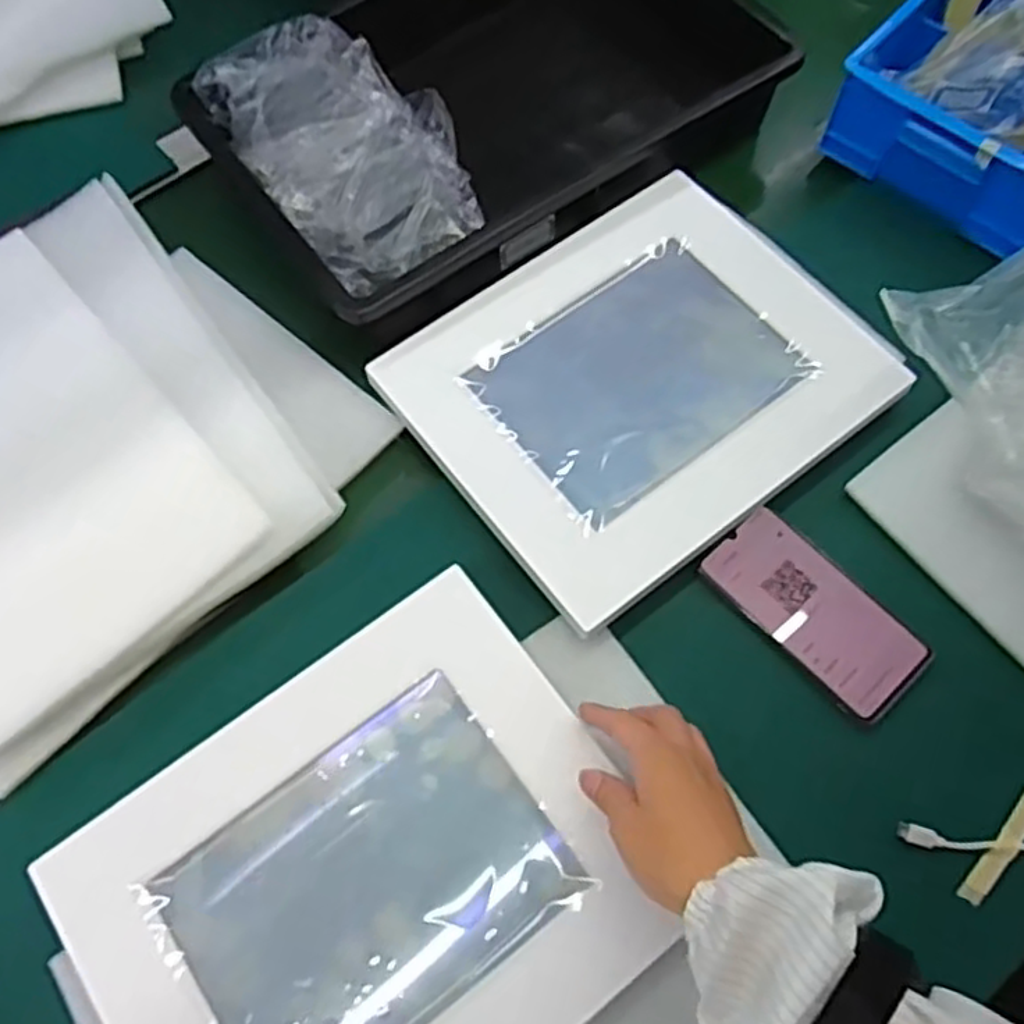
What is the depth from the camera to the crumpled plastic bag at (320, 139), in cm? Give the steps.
Opposite edges: (270, 25), (428, 260)
Real size across the view ≈ 22.4 cm
Size in the image = √((428 - 270)² + (260 - 25)²) = 283 px
Focal length ≈ 870 px
Distance = focal length × real size / size in the image = 870 × 22.4 / 283 = 68.9 cm
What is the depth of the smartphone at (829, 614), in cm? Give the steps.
Opposite edges: (729, 536), (902, 694)
Real size across the view ≈ 15.5 cm
Size in the image = √((902 - 729)² + (694 - 536)²) = 234 px
Distance = focal length × real size / size in the image = 870 × 15.5 / 234 = 57.6 cm
